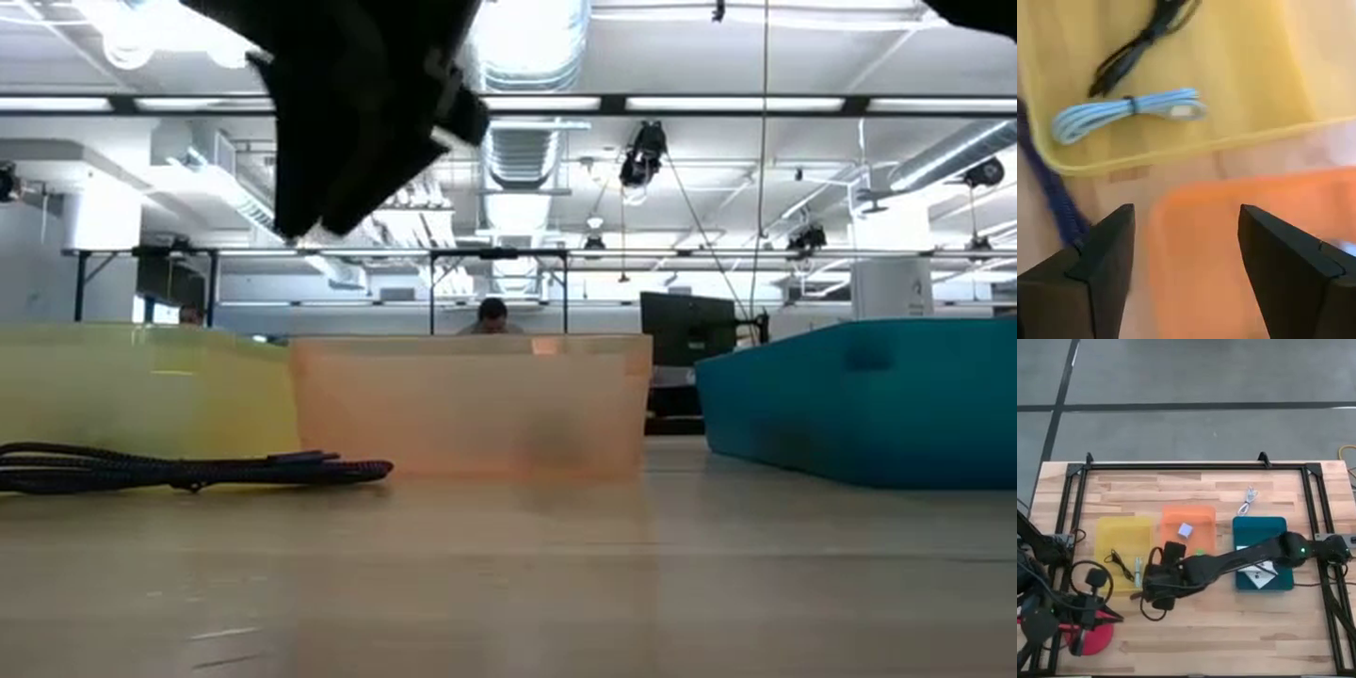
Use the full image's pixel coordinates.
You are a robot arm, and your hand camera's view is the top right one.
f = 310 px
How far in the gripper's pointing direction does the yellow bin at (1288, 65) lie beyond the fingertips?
Still 215 mm.
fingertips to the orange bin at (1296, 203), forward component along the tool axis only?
It's 144 mm.
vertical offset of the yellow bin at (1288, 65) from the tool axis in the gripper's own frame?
Roughly 47 mm up.
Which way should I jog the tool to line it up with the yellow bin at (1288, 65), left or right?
I'd say right.
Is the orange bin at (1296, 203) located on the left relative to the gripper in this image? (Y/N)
N
